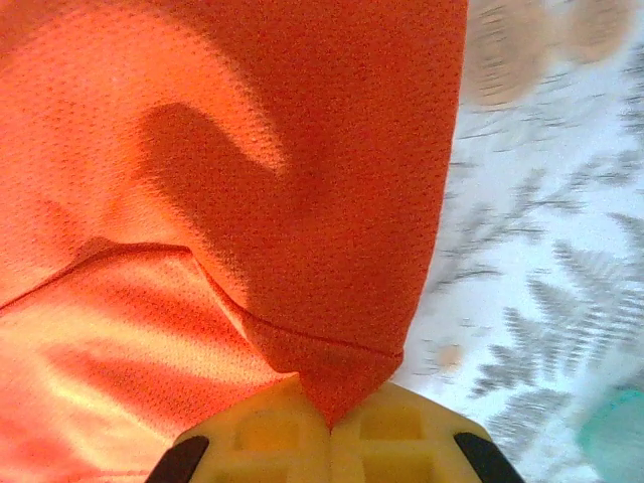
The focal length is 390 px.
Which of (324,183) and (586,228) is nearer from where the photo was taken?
(324,183)

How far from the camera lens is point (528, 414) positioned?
22.1cm

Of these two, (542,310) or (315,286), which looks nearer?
(315,286)

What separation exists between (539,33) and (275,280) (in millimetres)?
125

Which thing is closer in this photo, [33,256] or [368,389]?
[368,389]

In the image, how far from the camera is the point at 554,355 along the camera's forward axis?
207 mm

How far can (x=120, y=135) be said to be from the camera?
0.106 m

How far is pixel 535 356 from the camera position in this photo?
0.667 ft

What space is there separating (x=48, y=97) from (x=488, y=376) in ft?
0.692

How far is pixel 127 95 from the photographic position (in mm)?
102

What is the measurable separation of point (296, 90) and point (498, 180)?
0.092 m

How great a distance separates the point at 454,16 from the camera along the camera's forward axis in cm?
9.8

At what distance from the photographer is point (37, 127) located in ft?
0.329

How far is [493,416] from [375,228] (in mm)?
173

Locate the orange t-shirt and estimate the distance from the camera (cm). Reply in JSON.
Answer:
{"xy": [201, 201], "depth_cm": 10.6}

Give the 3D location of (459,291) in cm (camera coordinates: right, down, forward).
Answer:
(5.8, 2.2, 16.9)

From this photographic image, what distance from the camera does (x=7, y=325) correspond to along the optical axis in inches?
4.72

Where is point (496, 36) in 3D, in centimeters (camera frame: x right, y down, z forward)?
(5.7, -6.8, 13.0)
